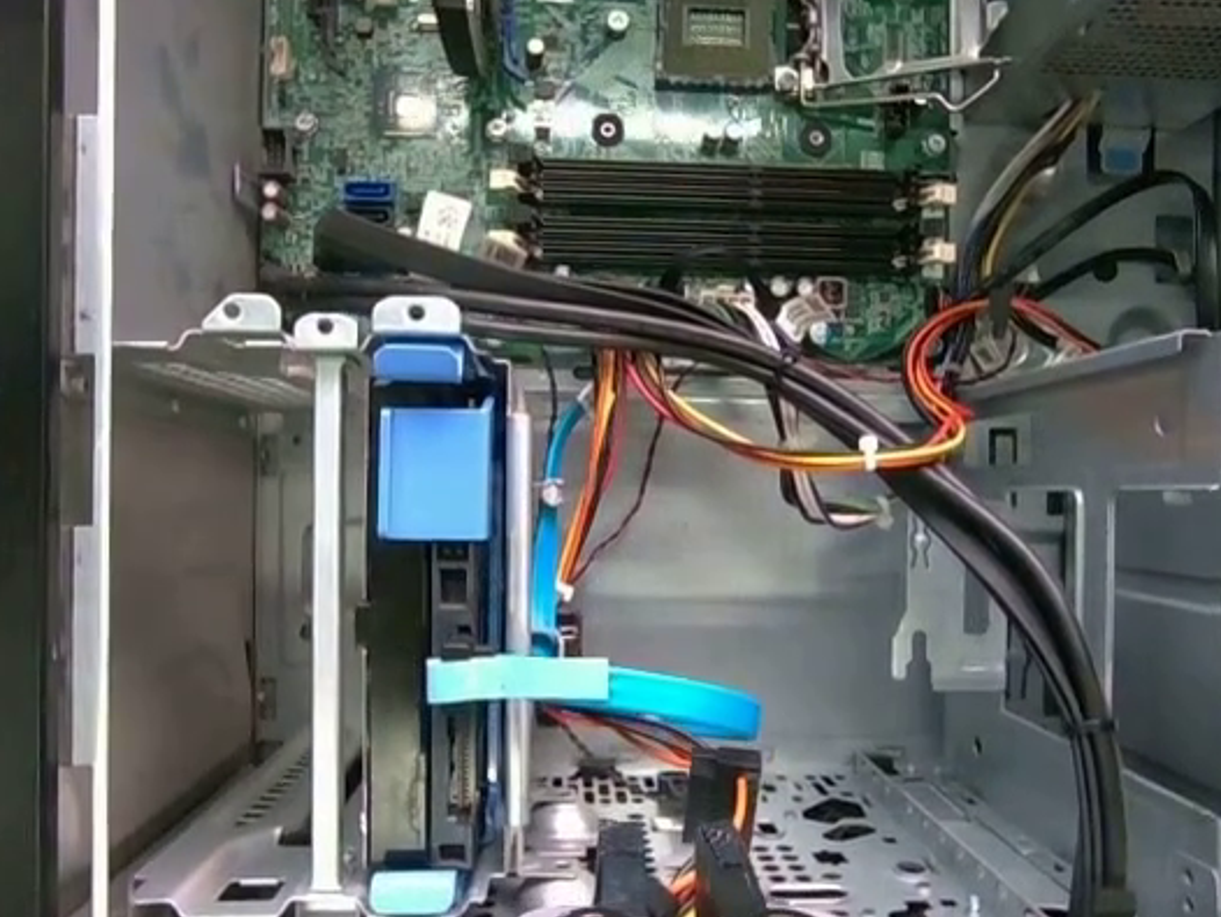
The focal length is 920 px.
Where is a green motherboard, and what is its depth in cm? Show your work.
Position in the image: (625, 84)
Edge pixels: (264, 139), (954, 148)
Span in pixels = sqrt((954 - 264)^2 + (148 - 139)^2) = 690 px
Actual span ≈ 24.3 cm
Distance = focal length * actual span / span in pixels = 920 * 24.3 / 690 = 32.4 cm
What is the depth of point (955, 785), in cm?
32.4
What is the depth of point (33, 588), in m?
0.162
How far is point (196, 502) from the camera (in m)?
0.275
